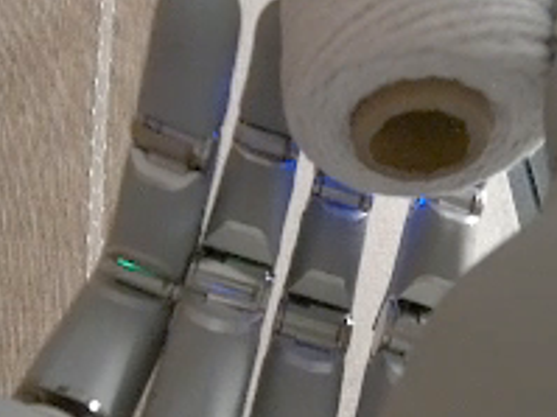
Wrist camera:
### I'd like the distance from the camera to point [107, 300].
10.5 centimeters

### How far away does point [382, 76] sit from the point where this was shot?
9.9 centimeters

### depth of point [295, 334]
11.9 centimeters

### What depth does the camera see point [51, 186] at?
52.7 centimeters

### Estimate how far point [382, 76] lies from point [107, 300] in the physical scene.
5.5 centimeters

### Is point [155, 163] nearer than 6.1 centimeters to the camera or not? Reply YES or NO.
NO

